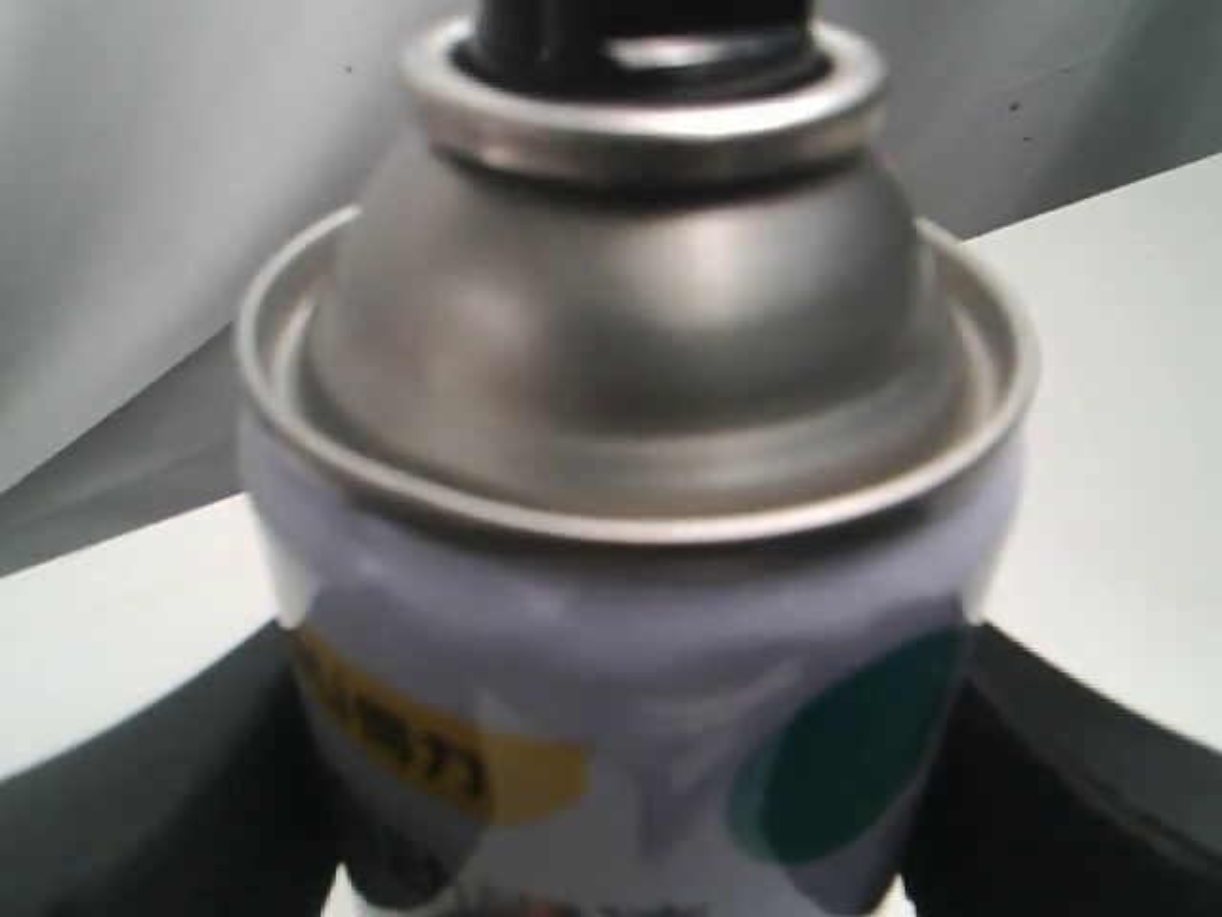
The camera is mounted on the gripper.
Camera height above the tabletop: 27.1 centimeters
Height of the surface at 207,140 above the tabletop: 6.1 centimeters
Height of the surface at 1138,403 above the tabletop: 0.0 centimeters
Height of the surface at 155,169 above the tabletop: 5.4 centimeters
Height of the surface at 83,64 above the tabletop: 12.1 centimeters
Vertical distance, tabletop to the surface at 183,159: 5.5 centimeters
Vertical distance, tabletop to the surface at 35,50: 13.5 centimeters
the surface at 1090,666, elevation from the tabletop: 0.0 centimeters
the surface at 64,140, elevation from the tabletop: 8.6 centimeters
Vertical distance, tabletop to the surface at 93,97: 10.3 centimeters
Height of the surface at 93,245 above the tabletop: 2.0 centimeters
